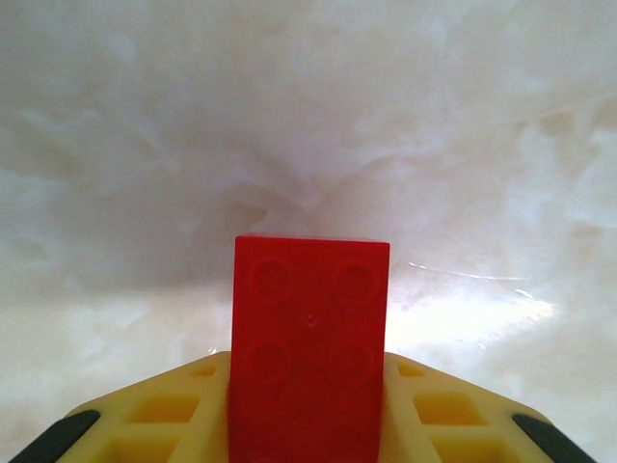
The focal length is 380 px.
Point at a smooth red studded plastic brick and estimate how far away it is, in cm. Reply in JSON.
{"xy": [307, 376], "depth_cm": 7.7}
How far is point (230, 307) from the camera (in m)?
0.123
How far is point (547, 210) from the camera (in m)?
0.118
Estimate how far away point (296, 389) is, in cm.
7.7
